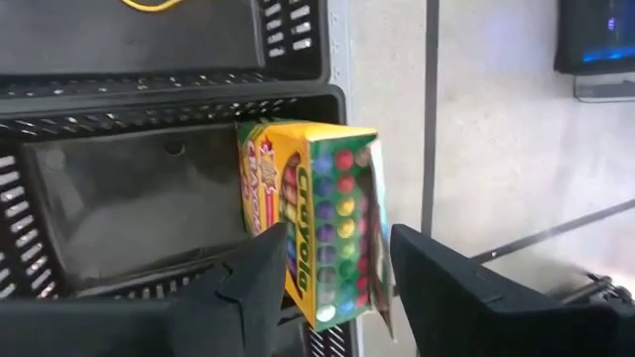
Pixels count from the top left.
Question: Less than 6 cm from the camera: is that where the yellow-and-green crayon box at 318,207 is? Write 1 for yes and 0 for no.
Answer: 0

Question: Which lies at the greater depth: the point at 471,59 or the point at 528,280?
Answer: Looks like the point at 528,280.

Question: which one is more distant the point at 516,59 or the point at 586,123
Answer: Farther: the point at 586,123

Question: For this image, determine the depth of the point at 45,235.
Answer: Looks like 16 cm.

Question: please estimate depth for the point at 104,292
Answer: 17 cm or so.

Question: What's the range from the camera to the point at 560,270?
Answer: Roughly 226 cm.

